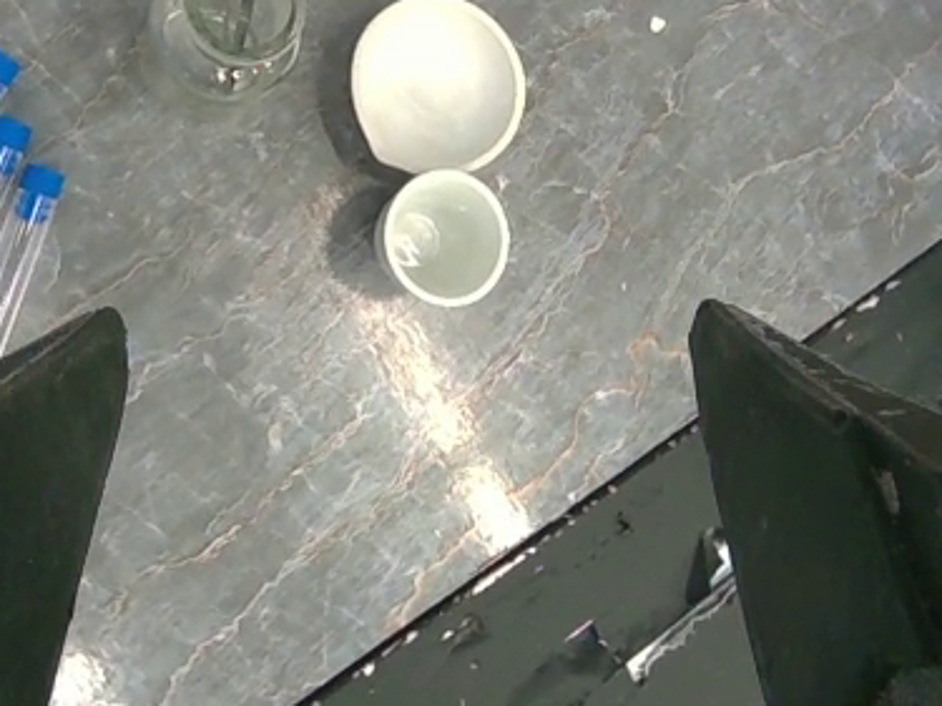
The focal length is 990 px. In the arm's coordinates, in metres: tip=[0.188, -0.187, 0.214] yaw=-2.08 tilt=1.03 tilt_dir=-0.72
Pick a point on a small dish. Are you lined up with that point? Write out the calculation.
Small dish: at (448, 237)
Going straight down, the gripper lands at: (221, 325)
Gap right in the picture: about 0.073 m
Gap up in the picture: about 0.031 m
Picture right, in the arm's axes = (cos(yaw), sin(yaw)) = (cos(-2.08), sin(-2.08)) = (-0.487, -0.873)
Picture up, in the arm's axes = (-sin(yaw), cos(yaw)) = (0.873, -0.487)
Move = gap right * picture right + gap up * picture up = 0.073 * (-0.487, -0.873) + 0.031 * (0.873, -0.487) = (-0.008, -0.079) m
New position = tip + move = (0.188, -0.187) + (-0.008, -0.079) = (0.180, -0.266) m
Length of the move = sqrt((-0.008)^2 + (-0.079)^2) = 0.079 m
Lined up (within 0.02 m)? 0.079 >= 0.02, so no
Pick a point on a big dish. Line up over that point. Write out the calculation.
Big dish: at (438, 79)
Going straight down, the gripper lands at: (221, 325)
Gap right in the picture: about 0.072 m
Gap up in the picture: about 0.088 m
Picture right, in the arm's axes = (cos(yaw), sin(yaw)) = (cos(-2.08), sin(-2.08)) = (-0.487, -0.873)
Picture up, in the arm's axes = (-sin(yaw), cos(yaw)) = (0.873, -0.487)
Move = gap right * picture right + gap up * picture up = 0.072 * (-0.487, -0.873) + 0.088 * (0.873, -0.487) = (0.042, -0.106) m
New position = tip + move = (0.188, -0.187) + (0.042, -0.106) = (0.230, -0.293) m
Length of the move = sqrt(0.042^2 + (-0.106)^2) = 0.114 m
Lined up already (within 0.02 m)? 0.114 >= 0.02, so no
